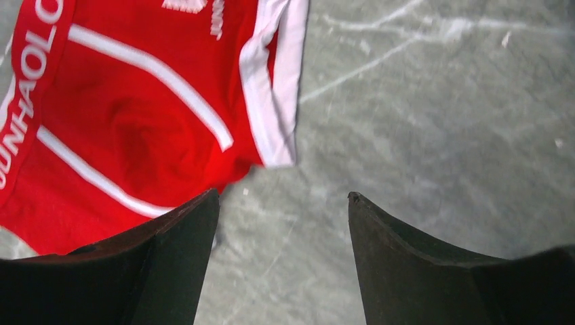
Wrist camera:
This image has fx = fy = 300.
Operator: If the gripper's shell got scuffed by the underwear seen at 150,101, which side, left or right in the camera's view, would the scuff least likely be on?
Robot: Right
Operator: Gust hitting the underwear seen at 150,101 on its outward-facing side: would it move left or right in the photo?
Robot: Right
